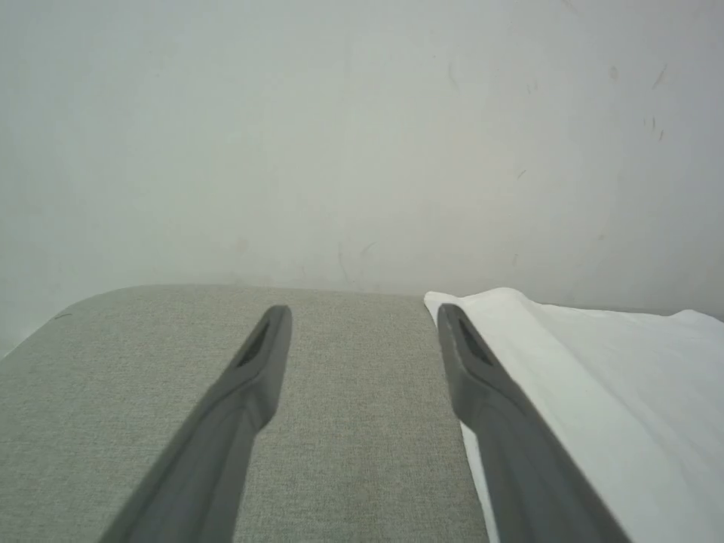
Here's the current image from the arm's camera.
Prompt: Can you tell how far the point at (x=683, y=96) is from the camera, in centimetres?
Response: Roughly 48.5 centimetres

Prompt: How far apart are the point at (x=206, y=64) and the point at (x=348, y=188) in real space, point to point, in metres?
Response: Roughly 0.244 metres

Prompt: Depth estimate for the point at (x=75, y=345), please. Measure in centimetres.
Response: Roughly 32.0 centimetres

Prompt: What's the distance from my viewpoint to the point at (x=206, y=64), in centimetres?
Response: Roughly 50.0 centimetres

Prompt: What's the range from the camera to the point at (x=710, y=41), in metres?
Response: Roughly 0.455 metres

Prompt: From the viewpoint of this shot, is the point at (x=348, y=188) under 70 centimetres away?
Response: Yes

